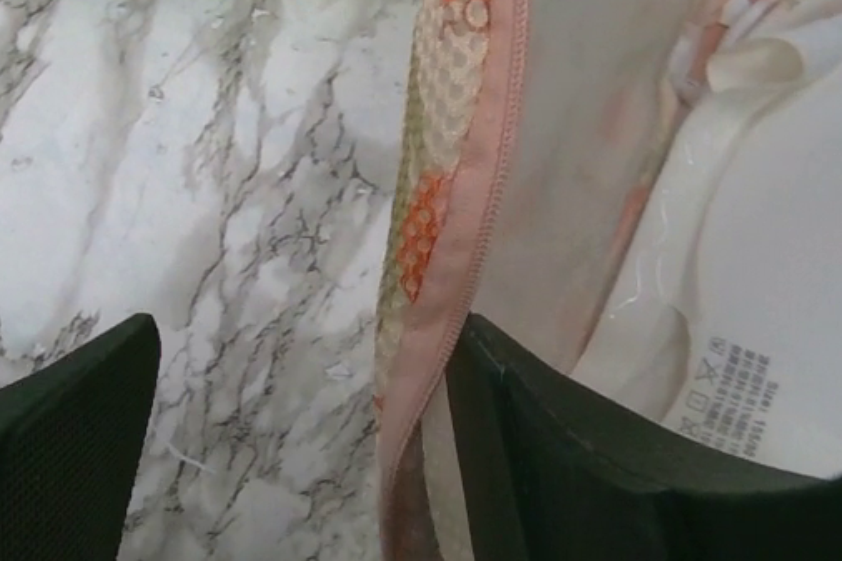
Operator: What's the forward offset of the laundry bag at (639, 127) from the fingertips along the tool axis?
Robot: Roughly 10.9 centimetres.
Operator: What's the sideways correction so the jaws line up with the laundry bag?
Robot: From here, 11.5 centimetres right.
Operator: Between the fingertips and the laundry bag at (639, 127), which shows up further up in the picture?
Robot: The laundry bag at (639, 127) is further up in the picture.
